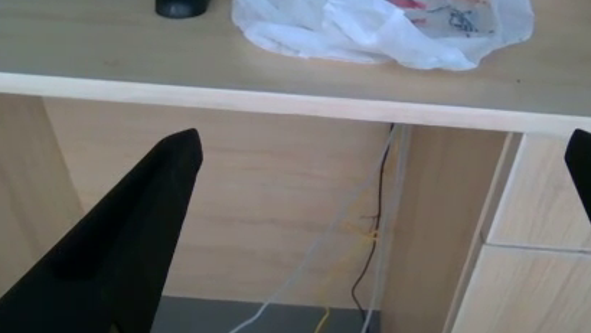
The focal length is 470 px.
[request] How far do you reckon the spot at (240, 170) is from the spot at (173, 81) (centimeters)? Leave out the unit.
[reply] 67.8
[request] How far off is the spot at (395, 157) from the spot at (175, 2) (centimeters)? Leave out the unit.
[reply] 58.9
[request] please estimate depth for the spot at (175, 2)
[centimeters] Leave out the unit.
[reply] 49.1
[request] Of the two, the spot at (33, 2) and the spot at (317, 208), which one is farther back?
[reply] spot at (317, 208)
